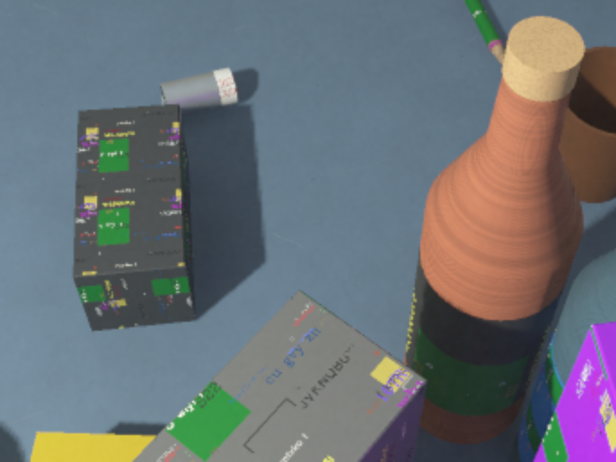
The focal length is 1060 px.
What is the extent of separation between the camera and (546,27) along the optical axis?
1.343 ft

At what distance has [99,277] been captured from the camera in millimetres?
629

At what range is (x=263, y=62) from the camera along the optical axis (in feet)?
2.65

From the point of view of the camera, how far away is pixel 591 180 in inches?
27.69

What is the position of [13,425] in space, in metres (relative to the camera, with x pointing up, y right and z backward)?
(-0.113, -0.170, -0.646)

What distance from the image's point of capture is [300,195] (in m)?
0.74

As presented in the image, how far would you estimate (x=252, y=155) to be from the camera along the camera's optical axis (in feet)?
2.48

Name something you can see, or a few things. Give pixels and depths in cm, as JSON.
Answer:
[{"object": "cup", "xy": [613, 106], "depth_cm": 72.8}, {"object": "bottle", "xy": [498, 245], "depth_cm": 46.9}, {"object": "battery", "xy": [200, 90], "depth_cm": 75.9}, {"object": "box", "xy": [133, 218], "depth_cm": 64.8}]

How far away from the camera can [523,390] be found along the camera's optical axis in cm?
60.1

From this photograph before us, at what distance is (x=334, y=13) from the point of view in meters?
0.83
